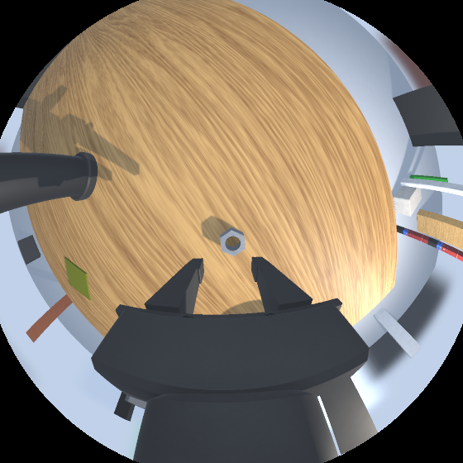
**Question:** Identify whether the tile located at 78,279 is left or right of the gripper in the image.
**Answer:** Left

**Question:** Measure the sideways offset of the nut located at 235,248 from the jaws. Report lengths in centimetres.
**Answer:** Right by 1.1 cm

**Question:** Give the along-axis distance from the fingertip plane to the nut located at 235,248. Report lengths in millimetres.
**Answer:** 81 mm

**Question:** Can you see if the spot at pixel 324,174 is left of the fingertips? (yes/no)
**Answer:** No

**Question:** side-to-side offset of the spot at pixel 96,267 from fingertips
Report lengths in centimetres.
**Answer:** Left by 27.4 cm

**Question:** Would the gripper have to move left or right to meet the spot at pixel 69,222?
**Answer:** Left

